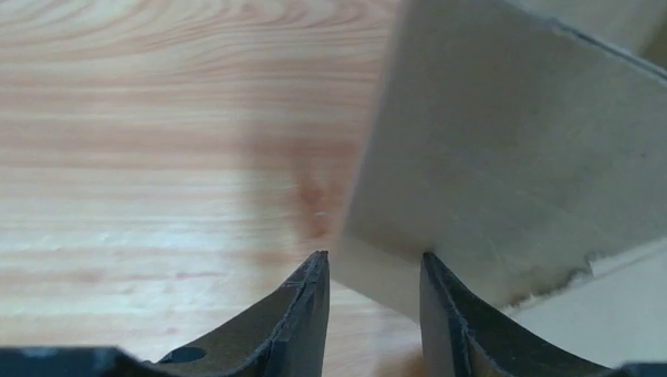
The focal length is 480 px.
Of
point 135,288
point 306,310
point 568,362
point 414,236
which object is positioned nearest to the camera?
point 568,362

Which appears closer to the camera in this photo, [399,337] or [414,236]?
[414,236]

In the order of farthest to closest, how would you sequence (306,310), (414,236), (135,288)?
(135,288), (414,236), (306,310)

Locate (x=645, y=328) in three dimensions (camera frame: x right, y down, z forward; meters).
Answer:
(0.165, 0.074, 0.234)

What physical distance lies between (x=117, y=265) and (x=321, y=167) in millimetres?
101

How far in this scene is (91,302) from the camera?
0.22m

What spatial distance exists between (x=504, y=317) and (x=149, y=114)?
0.607ft

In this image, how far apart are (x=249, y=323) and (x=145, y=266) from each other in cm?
14.7

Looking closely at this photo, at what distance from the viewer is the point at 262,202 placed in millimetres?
231

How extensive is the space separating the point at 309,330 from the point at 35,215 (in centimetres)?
16.8

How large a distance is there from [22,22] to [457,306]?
21.9 centimetres

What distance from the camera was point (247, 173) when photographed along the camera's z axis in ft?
0.76

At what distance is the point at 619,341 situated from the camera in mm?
233

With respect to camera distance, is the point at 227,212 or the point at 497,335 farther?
the point at 227,212

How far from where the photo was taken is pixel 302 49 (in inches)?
9.31

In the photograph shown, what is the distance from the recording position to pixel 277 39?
0.770ft

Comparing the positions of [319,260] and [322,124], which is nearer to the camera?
[319,260]

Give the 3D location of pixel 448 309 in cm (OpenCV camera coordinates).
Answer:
(2.4, 2.5, 9.6)

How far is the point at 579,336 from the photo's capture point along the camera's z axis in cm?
23.2

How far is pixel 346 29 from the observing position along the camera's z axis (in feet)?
0.79

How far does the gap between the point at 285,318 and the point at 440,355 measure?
33 millimetres

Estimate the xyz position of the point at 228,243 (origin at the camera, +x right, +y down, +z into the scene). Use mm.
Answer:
(-48, 26, 227)

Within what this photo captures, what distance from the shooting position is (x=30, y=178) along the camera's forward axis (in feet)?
0.70
